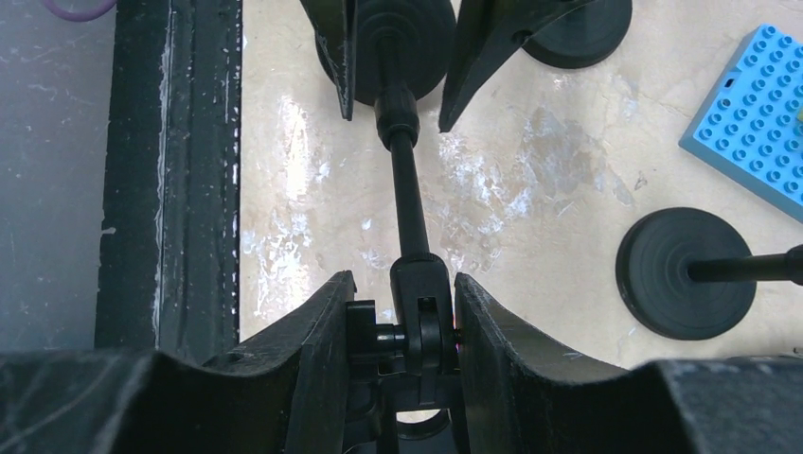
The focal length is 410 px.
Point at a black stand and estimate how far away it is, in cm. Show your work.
Position in the image: (689, 271)
Edges: (685, 338), (726, 223)
Span in pixels = sqrt((726 - 685)^2 + (338 - 223)^2) = 122 px
Real span ≈ 10.3 cm
Distance = focal length * real span / span in pixels = 410 * 10.3 / 122 = 34.6 cm
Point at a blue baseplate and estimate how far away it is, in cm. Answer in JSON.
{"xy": [742, 134], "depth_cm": 34.2}
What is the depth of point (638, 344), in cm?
33.7
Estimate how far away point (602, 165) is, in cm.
35.8
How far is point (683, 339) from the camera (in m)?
0.327
